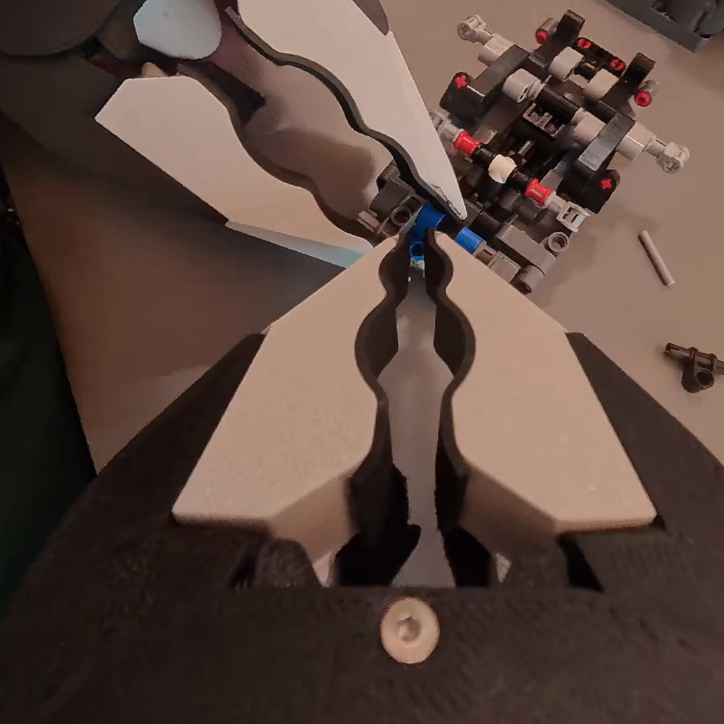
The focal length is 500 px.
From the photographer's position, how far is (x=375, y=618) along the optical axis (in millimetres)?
55

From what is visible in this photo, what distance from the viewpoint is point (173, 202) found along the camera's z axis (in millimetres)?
140

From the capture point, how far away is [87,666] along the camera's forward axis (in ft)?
0.180

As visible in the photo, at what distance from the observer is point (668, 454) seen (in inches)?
2.76

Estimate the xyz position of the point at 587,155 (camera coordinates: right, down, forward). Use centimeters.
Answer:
(7.9, -7.2, 15.5)

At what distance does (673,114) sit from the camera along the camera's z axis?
0.196 metres

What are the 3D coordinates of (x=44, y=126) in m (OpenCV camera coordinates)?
(-0.078, -0.060, 0.125)

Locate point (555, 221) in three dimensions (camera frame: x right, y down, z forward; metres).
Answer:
(0.074, -0.054, 0.175)

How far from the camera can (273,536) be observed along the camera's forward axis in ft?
0.225

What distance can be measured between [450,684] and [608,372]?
55 mm

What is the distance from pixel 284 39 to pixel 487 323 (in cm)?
9.4

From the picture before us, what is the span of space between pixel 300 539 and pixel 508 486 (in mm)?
29

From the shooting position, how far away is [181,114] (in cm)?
12.9

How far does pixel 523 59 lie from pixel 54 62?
15.1cm

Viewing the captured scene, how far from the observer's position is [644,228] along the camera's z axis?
186 mm

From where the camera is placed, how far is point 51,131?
0.126 meters
